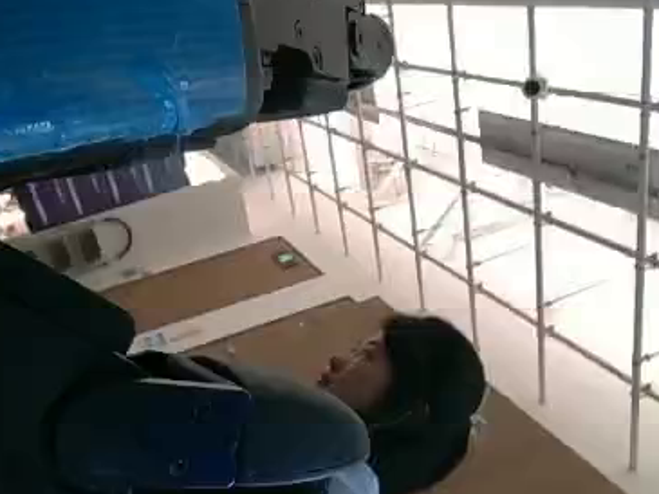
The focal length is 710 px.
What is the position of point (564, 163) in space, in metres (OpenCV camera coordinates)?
(0.983, -0.353, 3.095)

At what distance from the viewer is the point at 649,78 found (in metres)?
2.570

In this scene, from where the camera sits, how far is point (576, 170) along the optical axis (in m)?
3.048

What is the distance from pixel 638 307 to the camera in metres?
2.971

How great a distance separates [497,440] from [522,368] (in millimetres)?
566

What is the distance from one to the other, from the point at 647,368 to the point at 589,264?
1.613ft

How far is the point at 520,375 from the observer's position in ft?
11.313

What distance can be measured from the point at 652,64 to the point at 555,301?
1194mm

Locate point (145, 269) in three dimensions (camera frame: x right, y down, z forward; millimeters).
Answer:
(-1235, 152, 4658)

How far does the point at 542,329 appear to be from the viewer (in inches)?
138.15

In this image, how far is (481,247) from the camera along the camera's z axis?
12.458ft

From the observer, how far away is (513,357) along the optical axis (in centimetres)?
357.9

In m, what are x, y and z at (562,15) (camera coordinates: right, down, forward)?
(0.898, -0.901, 2.847)

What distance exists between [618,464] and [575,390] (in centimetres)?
44.6

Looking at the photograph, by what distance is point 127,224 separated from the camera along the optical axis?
4576 millimetres

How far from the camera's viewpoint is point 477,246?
3.823 metres
